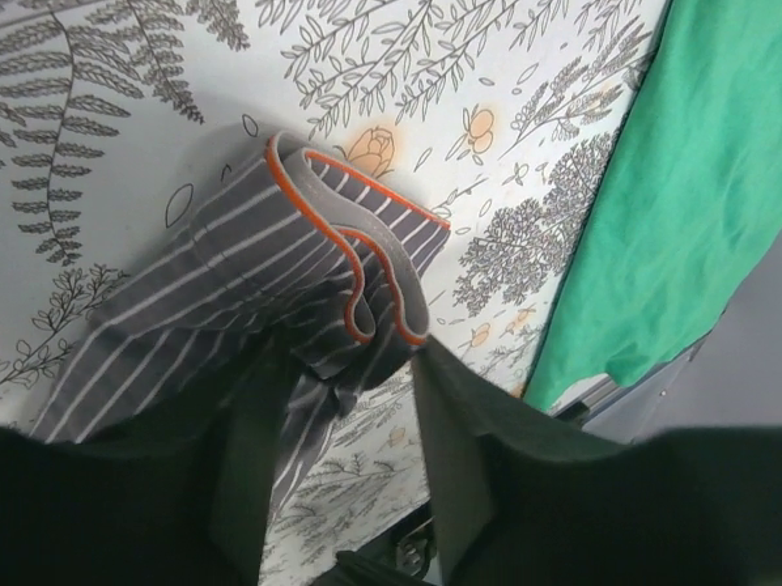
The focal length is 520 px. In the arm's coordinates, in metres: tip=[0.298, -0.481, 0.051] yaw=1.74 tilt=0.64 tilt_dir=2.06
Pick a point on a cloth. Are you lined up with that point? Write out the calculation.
Cloth: at (687, 212)
Going straight down, the gripper lands at: (348, 338)
Offset right in the picture ≈ 0.204 m
Offset up in the picture ≈ -0.030 m (as if seen from straight overhead; perspective puts the point's pixel above the landing spot)
Picture right, in the arm's axes = (cos(yaw), sin(yaw)) = (cos(1.74), sin(1.74)) = (-0.168, 0.986)
Picture up, in the arm's axes = (-sin(yaw), cos(yaw)) = (-0.986, -0.168)
Move = offset right · picture right + offset up · picture up = 0.204 · (-0.168, 0.986) + (-0.030) · (-0.986, -0.168) = (-0.005, 0.206) m
New position = tip + move = (0.298, -0.481) + (-0.005, 0.206) = (0.293, -0.275) m
Length of the move = √((-0.005)² + 0.206²) = 0.206 m
Lined up (within 0.02 m)? 0.206 ≥ 0.02, so no
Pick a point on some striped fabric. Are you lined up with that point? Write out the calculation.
Striped fabric: at (306, 251)
Going straight down, the gripper lands at: (348, 338)
Offset right in the picture ≈ -0.014 m
Offset up in the picture ≈ 0.039 m
Picture right, in the arm's axes = (cos(yaw), sin(yaw)) = (cos(1.74), sin(1.74)) = (-0.168, 0.986)
Picture up, in the arm's axes = (-sin(yaw), cos(yaw)) = (-0.986, -0.168)
Move = offset right · picture right + offset up · picture up = -0.014 · (-0.168, 0.986) + 0.039 · (-0.986, -0.168) = (-0.036, -0.020) m
New position = tip + move = (0.298, -0.481) + (-0.036, -0.020) = (0.262, -0.501) m
Length of the move = √((-0.036)² + (-0.020)²) = 0.041 m
Lined up (within 0.02 m)? 0.041 ≥ 0.02, so no
